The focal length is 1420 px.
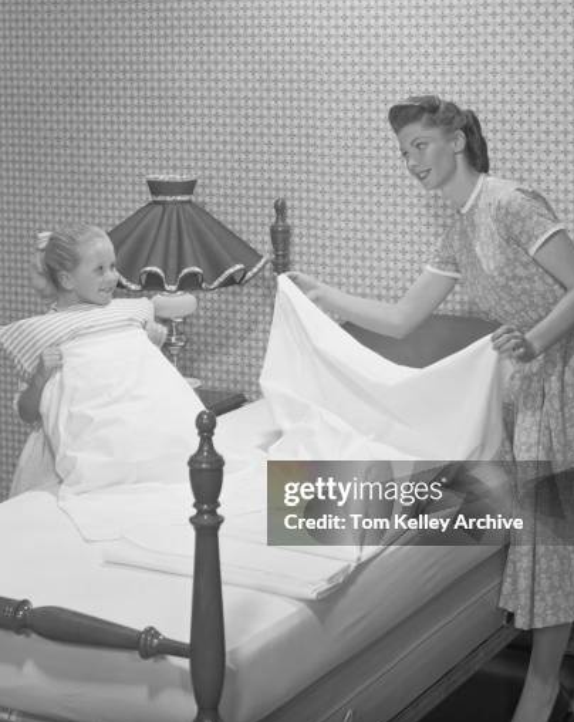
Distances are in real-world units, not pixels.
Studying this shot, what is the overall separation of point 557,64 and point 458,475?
126cm

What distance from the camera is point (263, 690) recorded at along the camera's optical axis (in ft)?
9.06

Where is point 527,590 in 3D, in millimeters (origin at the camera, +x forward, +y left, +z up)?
(3752, -634, -604)

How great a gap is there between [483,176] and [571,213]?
505 mm

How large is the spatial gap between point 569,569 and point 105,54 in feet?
7.83

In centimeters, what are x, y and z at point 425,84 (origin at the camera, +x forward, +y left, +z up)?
(434, -42, 84)

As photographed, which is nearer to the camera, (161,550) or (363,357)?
(161,550)

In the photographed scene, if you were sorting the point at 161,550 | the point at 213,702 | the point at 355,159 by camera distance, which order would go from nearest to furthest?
the point at 213,702, the point at 161,550, the point at 355,159

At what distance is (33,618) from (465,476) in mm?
1423

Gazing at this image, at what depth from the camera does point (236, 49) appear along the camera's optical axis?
4661 mm

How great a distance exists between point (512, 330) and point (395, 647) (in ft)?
2.71

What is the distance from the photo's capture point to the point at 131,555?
10.4ft

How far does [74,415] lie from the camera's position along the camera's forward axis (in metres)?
3.81

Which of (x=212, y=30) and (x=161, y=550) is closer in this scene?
(x=161, y=550)

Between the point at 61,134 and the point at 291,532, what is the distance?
2214 mm

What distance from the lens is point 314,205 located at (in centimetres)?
462

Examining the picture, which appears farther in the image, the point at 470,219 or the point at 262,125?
the point at 262,125

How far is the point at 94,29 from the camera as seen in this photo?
4892 mm

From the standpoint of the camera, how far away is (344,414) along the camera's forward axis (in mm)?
4041

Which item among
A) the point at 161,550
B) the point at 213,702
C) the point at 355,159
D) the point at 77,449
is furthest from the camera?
the point at 355,159

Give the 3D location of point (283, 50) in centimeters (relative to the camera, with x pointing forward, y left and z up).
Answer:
(457, 1, 100)

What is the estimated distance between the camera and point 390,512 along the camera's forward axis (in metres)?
3.47

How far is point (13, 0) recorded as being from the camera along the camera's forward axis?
5.01 m
